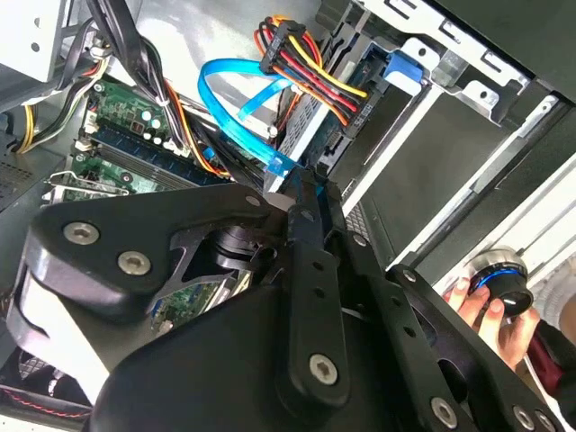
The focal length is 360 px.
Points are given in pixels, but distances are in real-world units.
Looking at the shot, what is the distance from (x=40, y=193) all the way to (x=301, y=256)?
0.32 metres

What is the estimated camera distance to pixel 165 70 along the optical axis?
0.995ft

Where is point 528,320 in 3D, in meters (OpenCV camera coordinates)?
(0.282, 0.124, 0.411)

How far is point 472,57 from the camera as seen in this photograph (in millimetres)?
141

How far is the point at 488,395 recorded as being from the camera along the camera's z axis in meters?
0.08

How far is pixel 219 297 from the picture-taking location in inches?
12.96

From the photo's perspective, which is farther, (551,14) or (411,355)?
(551,14)

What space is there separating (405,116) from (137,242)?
0.14m

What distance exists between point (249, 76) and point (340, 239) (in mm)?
226

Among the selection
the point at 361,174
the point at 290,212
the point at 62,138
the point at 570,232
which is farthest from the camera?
the point at 570,232

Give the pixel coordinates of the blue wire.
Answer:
(229, 126)

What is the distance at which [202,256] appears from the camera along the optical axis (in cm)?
10.5

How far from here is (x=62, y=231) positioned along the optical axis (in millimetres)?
67

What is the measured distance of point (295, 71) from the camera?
6.26 inches

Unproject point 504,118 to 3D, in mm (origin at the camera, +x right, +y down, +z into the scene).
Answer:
(96, -42, 155)

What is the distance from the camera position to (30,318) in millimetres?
71

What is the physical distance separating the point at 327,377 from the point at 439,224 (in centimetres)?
14.6

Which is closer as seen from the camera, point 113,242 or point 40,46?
point 113,242
